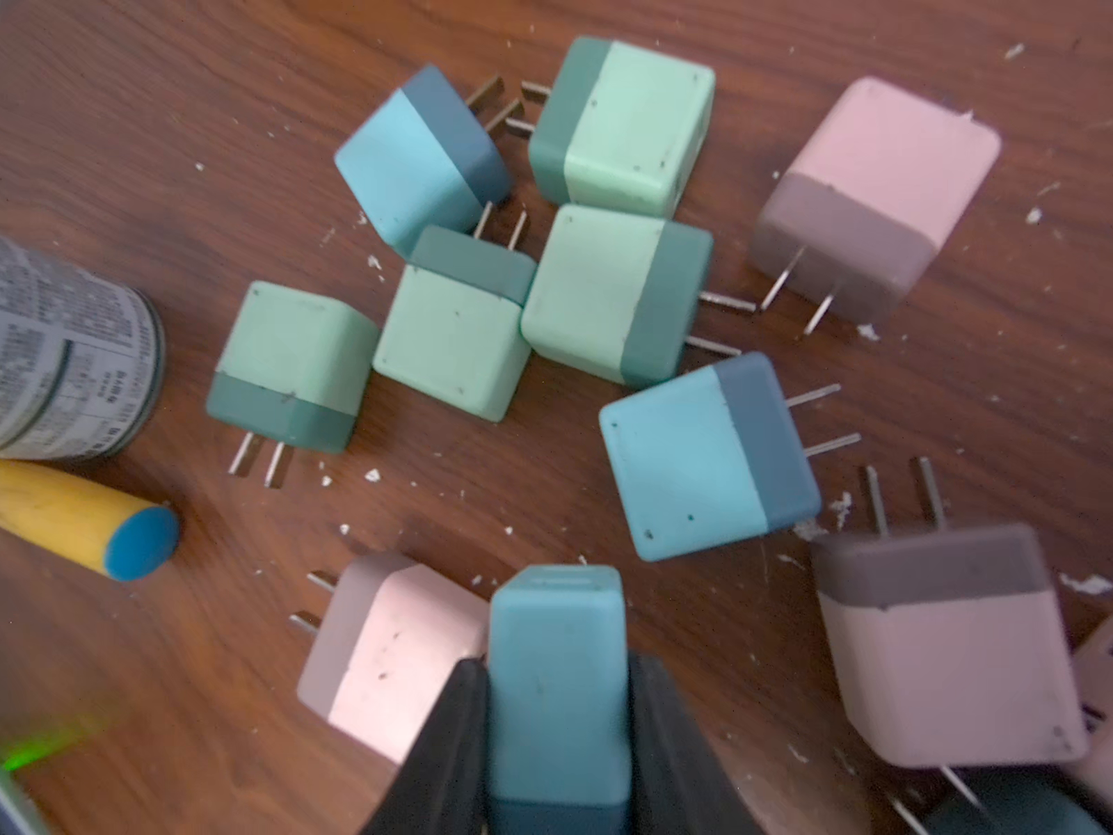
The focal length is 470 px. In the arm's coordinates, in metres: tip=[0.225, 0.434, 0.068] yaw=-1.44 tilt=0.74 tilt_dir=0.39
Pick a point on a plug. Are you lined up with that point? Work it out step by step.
Plug: at (939, 601)
Going straight down, the gripper lands at: (544, 687)
Offset right in the picture ≈ 0.085 m
Offset up in the picture ≈ 0.015 m
Picture right, in the arm's axes = (cos(yaw), sin(yaw)) = (cos(-1.44), sin(-1.44)) = (0.130, -0.991)
Picture up, in the arm's axes = (-sin(yaw), cos(yaw)) = (0.991, 0.130)
Move = offset right * picture right + offset up * picture up = 0.085 * (0.130, -0.991) + 0.015 * (0.991, 0.130) = (0.026, -0.082) m
Goal = tip + move = (0.225, 0.434) + (0.026, -0.082) = (0.251, 0.352) m
Distance to move = sqrt(0.026^2 + (-0.082)^2) = 0.086 m
Lined up (within 0.02 m)? 0.086 >= 0.02, so no
